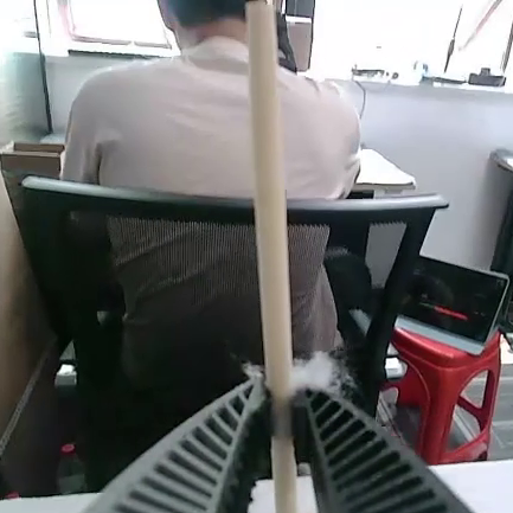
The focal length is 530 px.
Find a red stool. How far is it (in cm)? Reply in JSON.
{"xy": [441, 370], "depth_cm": 130.5}
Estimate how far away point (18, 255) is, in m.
1.298
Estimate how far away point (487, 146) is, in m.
2.213
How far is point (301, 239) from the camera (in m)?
0.702
